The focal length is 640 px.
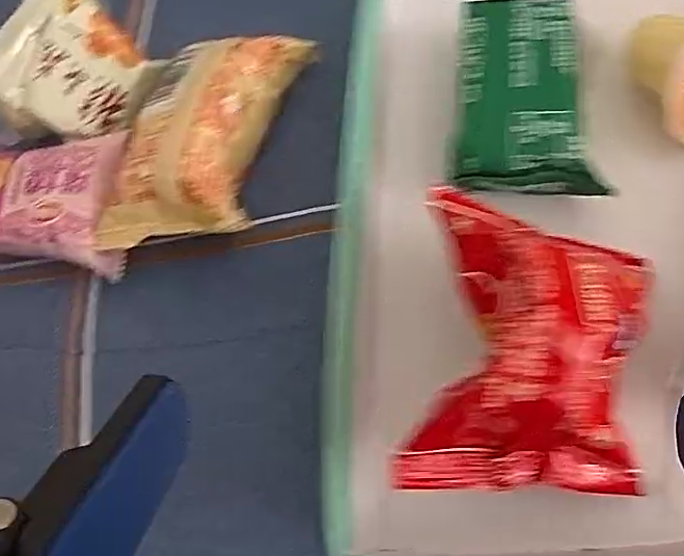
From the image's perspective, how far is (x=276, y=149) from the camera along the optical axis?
25.1 centimetres

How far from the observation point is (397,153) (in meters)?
0.231

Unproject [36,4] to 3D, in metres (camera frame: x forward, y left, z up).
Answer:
(0.241, 0.139, 0.114)

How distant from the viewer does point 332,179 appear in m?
0.239

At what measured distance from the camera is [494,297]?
161 millimetres

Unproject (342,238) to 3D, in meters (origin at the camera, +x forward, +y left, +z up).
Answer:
(0.195, 0.000, 0.012)

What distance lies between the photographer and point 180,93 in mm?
228

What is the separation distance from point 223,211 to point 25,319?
0.125 metres

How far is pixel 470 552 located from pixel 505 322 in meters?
0.079

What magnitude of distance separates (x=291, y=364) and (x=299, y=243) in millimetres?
45

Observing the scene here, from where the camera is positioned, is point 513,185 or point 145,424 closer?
point 145,424

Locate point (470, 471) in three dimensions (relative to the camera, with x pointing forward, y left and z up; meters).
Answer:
(0.156, -0.032, -0.050)

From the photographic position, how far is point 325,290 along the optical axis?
225 millimetres

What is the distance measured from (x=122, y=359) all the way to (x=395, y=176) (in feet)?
0.421

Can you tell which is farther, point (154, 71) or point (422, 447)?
point (154, 71)

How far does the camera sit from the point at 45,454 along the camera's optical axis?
24.0cm

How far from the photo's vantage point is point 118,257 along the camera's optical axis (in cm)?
24.3

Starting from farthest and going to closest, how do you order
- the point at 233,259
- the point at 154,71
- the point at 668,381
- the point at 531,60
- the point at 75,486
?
the point at 154,71 → the point at 233,259 → the point at 531,60 → the point at 668,381 → the point at 75,486

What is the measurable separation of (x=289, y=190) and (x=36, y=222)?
10.6 centimetres

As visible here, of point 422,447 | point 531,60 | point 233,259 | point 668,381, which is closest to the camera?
point 422,447

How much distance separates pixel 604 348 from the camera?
14.6 cm

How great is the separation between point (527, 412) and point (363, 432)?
2.62 inches
